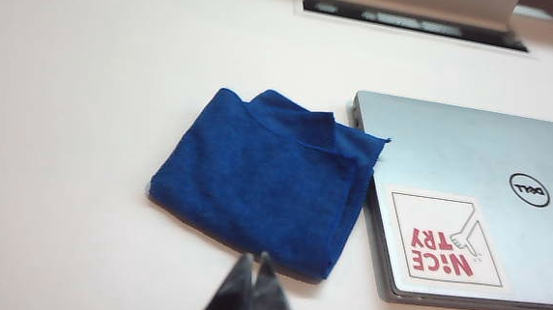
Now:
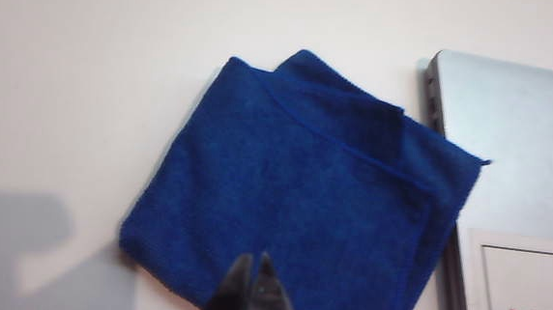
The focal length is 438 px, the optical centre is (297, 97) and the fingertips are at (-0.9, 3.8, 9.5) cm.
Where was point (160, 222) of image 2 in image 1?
[177, 174]
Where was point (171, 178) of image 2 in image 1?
[183, 151]
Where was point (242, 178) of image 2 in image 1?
[229, 154]
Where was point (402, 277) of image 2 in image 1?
[339, 211]
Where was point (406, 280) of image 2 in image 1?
[342, 213]
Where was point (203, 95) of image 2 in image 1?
[203, 107]
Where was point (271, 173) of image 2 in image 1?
[248, 154]
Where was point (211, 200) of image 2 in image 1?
[210, 164]
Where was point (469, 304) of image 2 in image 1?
[385, 223]
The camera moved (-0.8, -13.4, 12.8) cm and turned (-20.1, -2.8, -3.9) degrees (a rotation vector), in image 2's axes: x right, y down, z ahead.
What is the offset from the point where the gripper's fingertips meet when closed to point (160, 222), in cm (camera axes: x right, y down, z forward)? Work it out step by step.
In image 1: (177, 174)
Lens distortion: small
Corrected for the turn = (177, 174) rotated by (20.1, 2.8, 3.9) degrees = (200, 11)
Shift in y = 11 - 222 = -211 px
Pixels from centre = 11 - 97 = -86 px
Depth = (focal length * move down - pixels from centre * move ahead) / shift = (438 * (-13.4) - (-86) * 12.8) / (-211) = (-5869.2 - (-1100.8)) / (-211) = -4768.4 / (-211) = 22.6 cm
Right of the camera = (x - centre x) * depth / focal length = (160 - 297) * 22.6 / 438 = -7.1 cm
Down from the camera = (y - centre y) * depth / focal length = (222 - 97) * 22.6 / 438 = 6.4 cm
From the fingertips = (right, down, depth) - fingertips = (-7.1, 6.4, 22.6) - (-0.9, 3.8, 9.5) = (-6.2, 2.6, 13.1) cm
Between the fingers? no
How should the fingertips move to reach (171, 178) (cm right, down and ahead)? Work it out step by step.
In image 1: (183, 151)
Lens distortion: small
Corrected for the turn = (183, 151) rotated by (20.1, 2.8, 3.9) degrees = (205, -12)
Shift in y = -12 - 178 = -190 px
Pixels from centre = -12 - 97 = -109 px
Depth = (focal length * move down - pixels from centre * move ahead) / shift = (438 * (-13.4) - (-109) * 12.8) / (-190) = (-5869.2 - (-1395.2)) / (-190) = -4474 / (-190) = 23.5 cm
Right of the camera = (x - centre x) * depth / focal length = (171 - 297) * 23.5 / 438 = -6.8 cm
Down from the camera = (y - centre y) * depth / focal length = (178 - 97) * 23.5 / 438 = 4.3 cm
From the fingertips = (right, down, depth) - fingertips = (-6.8, 4.3, 23.5) - (-0.9, 3.8, 9.5) = (-5.9, 0.5, 14.0) cm
Between the fingers? no
